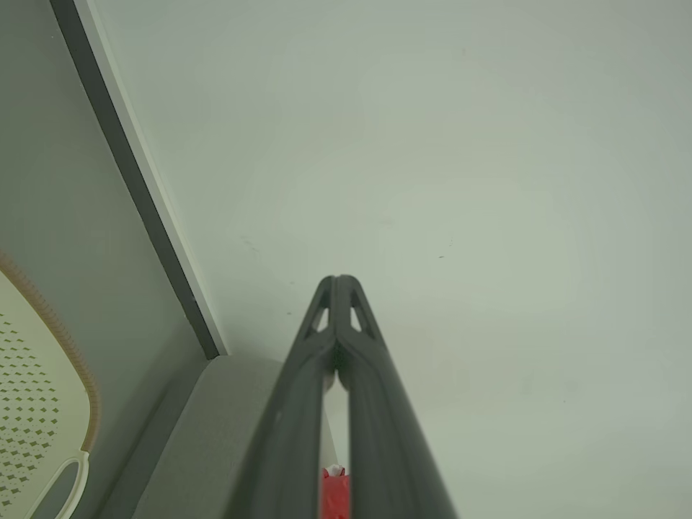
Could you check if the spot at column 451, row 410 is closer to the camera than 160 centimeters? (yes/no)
yes

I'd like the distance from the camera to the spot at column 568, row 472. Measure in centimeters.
It's 106.8 centimeters away.

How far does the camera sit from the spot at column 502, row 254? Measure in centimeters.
Looks like 67.3 centimeters.

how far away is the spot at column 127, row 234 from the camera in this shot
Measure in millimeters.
The spot at column 127, row 234 sits about 643 millimeters away.

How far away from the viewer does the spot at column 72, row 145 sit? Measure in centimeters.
Somewhere near 52.1 centimeters.

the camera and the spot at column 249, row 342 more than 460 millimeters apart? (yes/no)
yes

